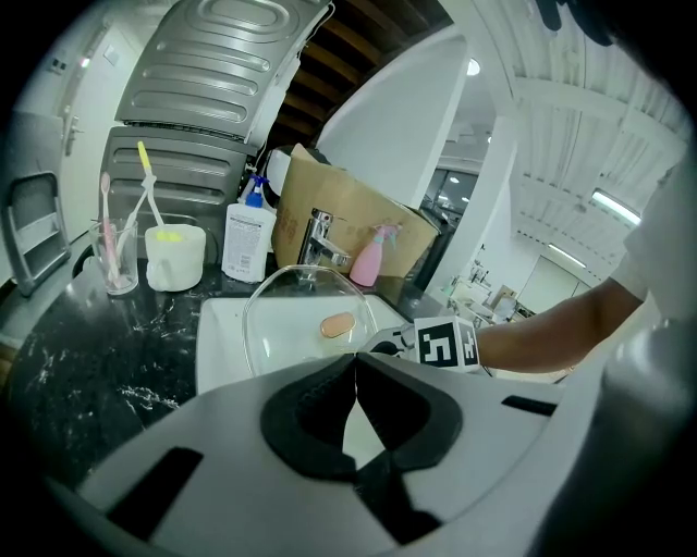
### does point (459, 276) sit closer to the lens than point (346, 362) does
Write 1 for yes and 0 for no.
0

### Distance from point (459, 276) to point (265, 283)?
1.302 m

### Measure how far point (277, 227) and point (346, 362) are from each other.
0.745 m

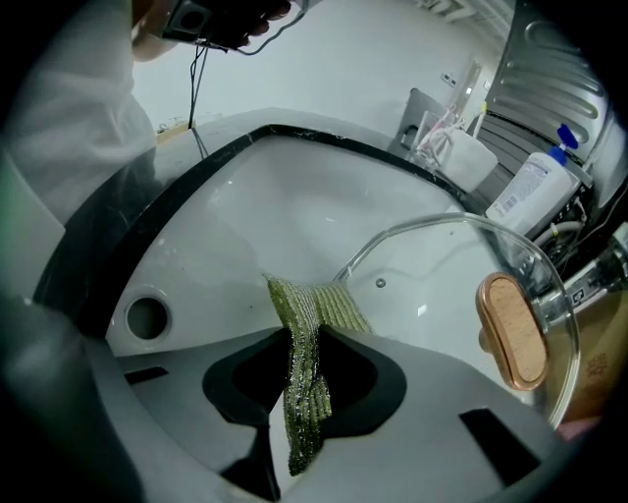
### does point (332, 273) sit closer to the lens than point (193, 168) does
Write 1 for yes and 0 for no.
0

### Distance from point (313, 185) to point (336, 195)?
0.034 m

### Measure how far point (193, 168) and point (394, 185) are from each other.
0.230 m

